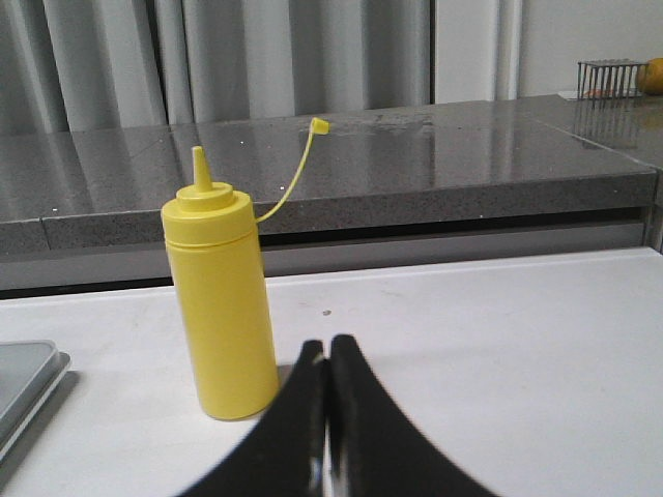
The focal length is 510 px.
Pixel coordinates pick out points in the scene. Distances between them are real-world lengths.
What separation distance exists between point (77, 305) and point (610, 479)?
533 millimetres

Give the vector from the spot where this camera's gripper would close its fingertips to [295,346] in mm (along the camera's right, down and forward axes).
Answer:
(-33, 69, 353)

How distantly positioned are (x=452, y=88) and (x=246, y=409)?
935 millimetres

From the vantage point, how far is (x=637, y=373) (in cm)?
39.8

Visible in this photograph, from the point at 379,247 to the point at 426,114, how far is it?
517 mm

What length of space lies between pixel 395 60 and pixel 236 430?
3.135 feet

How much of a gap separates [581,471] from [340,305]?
267 mm

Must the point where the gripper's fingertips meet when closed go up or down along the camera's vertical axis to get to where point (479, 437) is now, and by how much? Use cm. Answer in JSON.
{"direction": "down", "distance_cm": 10.5}

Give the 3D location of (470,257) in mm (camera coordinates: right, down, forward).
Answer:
(169, 24, 605)

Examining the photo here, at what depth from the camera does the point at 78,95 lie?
111.8cm

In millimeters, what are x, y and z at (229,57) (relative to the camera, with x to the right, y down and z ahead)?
(-218, -395, 1131)

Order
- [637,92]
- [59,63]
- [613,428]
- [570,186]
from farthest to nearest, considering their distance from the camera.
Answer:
[59,63] > [637,92] > [570,186] > [613,428]

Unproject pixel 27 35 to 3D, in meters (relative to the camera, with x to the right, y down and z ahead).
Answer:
(-0.621, -0.415, 1.062)

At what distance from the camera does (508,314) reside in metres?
0.489

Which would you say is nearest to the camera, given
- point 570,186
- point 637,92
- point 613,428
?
point 613,428

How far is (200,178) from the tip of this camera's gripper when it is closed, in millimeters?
247

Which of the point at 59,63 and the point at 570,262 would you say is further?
the point at 59,63

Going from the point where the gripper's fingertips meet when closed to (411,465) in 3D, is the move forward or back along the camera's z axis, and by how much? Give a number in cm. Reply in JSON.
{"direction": "back", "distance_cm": 4.9}

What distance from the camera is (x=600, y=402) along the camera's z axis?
1.221 ft

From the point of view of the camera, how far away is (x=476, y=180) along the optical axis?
580 millimetres

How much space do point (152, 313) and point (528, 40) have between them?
3.171ft

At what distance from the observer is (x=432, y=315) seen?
0.499 m

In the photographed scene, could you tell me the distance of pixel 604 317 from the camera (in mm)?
472

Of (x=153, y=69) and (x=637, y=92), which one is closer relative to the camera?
(x=637, y=92)

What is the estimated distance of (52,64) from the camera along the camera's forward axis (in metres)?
1.111

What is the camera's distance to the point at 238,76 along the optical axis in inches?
45.45

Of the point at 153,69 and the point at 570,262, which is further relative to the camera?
the point at 153,69
